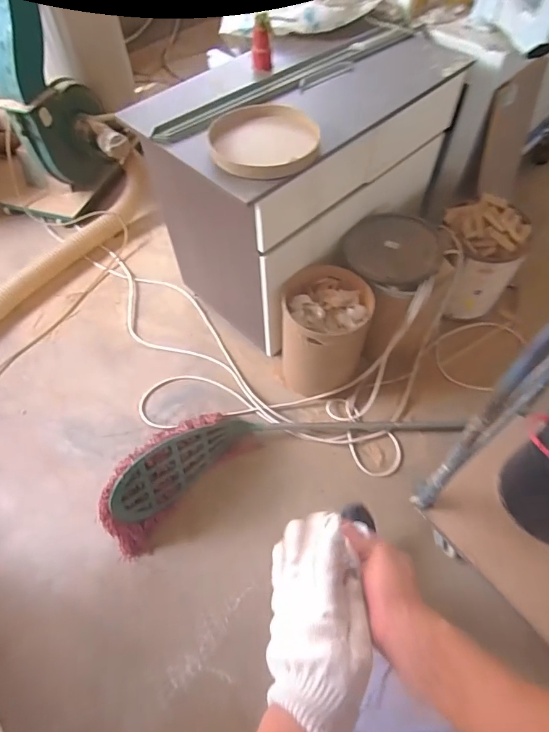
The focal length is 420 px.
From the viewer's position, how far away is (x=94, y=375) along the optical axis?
1693 mm

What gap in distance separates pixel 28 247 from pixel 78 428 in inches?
41.28

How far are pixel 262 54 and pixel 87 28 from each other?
1.156 meters

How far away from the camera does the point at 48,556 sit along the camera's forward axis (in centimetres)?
136.7

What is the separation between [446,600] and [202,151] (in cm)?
145.0

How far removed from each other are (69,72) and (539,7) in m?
1.850

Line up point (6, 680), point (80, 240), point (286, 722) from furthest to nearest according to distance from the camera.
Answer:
1. point (80, 240)
2. point (6, 680)
3. point (286, 722)

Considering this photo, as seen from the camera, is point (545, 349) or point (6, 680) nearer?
point (545, 349)

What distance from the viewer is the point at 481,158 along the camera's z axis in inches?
62.07

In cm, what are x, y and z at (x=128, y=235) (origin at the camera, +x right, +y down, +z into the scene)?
(-70.2, -63.0, 204.2)

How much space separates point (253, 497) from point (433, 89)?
1.361 meters

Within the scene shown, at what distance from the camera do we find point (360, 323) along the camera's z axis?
1.368 m

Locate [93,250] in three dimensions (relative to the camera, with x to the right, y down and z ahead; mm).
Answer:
(-884, -565, 2064)

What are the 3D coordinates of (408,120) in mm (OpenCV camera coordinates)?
(404, -739, 1278)

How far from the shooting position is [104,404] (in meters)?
1.625

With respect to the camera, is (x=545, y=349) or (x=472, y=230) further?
(x=472, y=230)

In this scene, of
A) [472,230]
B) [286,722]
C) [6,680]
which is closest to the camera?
[286,722]

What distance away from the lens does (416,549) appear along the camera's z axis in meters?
1.330

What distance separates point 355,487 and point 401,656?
1.080 meters

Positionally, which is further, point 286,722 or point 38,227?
point 38,227

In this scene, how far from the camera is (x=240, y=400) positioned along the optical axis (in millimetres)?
1610

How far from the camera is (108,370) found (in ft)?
5.584

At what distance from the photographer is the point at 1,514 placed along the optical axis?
145.1 centimetres
